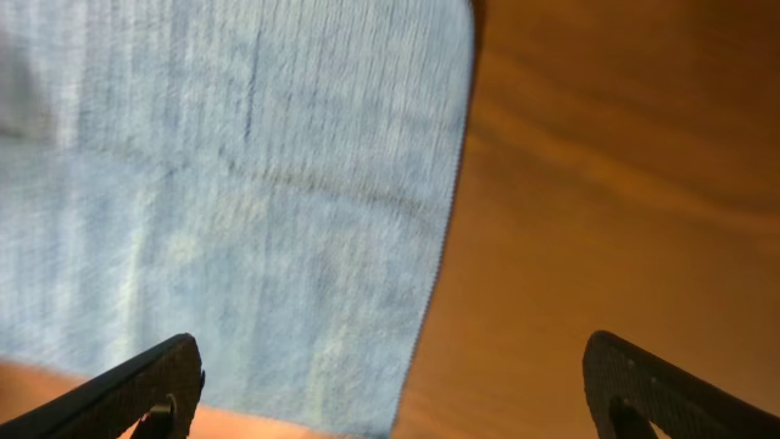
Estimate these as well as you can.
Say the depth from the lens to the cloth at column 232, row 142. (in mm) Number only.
237
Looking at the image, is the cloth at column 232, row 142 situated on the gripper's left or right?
left
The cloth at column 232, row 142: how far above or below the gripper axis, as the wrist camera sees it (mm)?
14 up
